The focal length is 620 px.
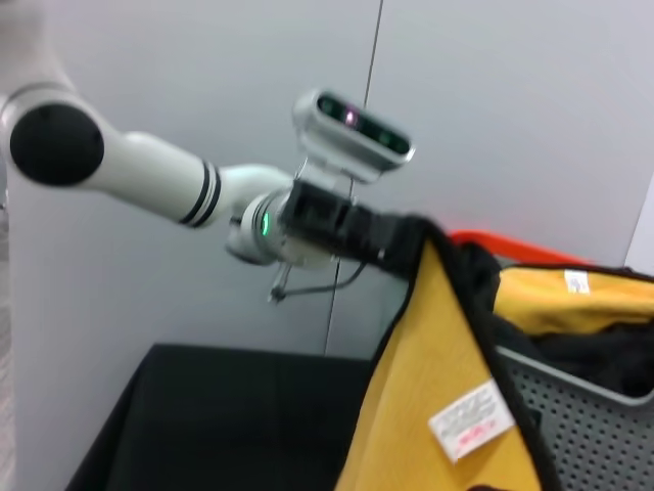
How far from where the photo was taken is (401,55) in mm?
702

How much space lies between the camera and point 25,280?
2.389 feet

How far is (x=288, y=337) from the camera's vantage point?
793 millimetres

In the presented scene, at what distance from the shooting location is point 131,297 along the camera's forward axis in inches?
29.49

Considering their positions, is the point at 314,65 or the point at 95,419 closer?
the point at 314,65

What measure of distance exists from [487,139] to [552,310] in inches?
9.84

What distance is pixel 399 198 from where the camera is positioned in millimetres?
760

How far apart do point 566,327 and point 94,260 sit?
20.59 inches

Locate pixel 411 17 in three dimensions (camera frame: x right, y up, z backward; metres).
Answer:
(0.086, 0.254, -0.688)

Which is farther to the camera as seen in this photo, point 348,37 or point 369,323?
point 369,323

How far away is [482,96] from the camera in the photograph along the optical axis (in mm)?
730

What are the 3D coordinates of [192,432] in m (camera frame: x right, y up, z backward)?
(-0.141, -0.184, -0.624)

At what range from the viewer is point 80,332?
757mm

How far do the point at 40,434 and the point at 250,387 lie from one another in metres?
0.30

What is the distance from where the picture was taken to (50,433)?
796 millimetres

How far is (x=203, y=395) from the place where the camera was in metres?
0.68

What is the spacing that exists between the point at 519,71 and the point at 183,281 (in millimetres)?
469

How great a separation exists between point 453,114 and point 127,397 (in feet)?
1.71

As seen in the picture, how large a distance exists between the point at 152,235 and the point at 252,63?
229 mm

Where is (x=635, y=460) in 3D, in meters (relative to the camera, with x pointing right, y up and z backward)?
(0.248, -0.174, -0.513)
